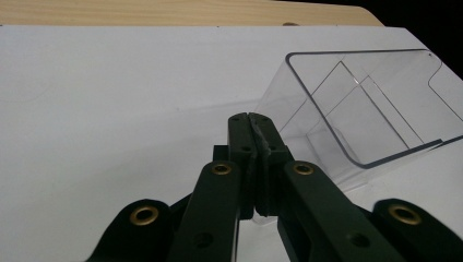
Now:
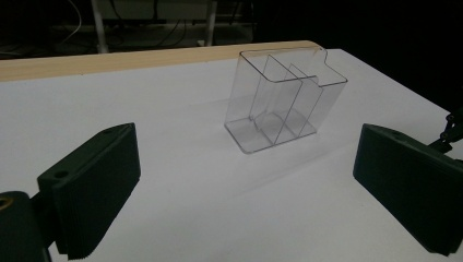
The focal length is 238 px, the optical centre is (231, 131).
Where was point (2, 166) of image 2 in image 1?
out of view
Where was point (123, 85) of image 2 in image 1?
[75, 57]
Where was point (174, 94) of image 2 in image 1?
[156, 84]
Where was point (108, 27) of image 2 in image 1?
out of view
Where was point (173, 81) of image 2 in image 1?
[160, 57]
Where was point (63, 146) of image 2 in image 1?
out of view
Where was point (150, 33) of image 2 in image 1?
out of view
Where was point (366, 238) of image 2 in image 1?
out of view
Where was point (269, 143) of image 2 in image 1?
hidden
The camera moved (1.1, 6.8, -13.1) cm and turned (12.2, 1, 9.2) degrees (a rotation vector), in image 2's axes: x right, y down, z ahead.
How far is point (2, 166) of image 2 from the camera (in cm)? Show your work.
Match in image 1: out of view, so can't triangulate
Depth ≈ 21.6 cm
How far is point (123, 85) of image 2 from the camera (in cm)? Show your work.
Match in image 1: (75, 57)
Lens distortion: small
With the camera's turn undone = (75, 57) rotated by (-12.2, -1, -9.2) degrees = (68, 134)
Disparity in x = 68 - 123 = -55 px
Pixels from centre = 68 - 231 = -163 px
Depth = (focal length * move right - pixels from centre * move ahead) / disparity = (238 * 1.1 - (-163) * (-13.1)) / (-55) = (261.8 - 2135.3) / (-55) = -1873.5 / (-55) = 34.1 cm
